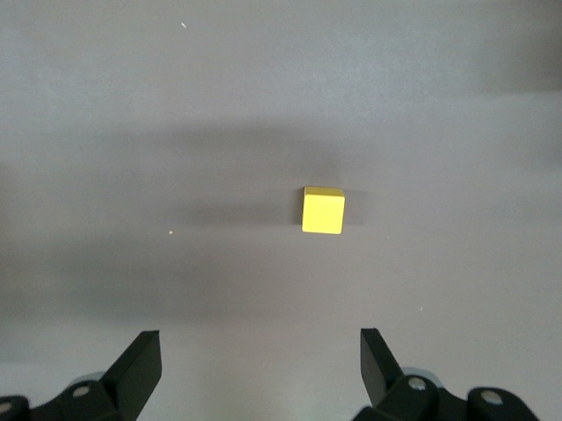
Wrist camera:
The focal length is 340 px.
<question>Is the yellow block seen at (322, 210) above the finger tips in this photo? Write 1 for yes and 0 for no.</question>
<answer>1.</answer>
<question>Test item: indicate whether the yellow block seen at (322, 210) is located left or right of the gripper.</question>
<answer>Right.</answer>
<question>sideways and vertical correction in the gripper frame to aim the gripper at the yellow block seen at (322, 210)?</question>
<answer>Right 6.3cm / up 3.1cm.</answer>
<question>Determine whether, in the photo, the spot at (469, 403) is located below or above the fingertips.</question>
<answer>Below.</answer>
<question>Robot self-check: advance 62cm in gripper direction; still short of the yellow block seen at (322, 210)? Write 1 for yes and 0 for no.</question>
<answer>0</answer>
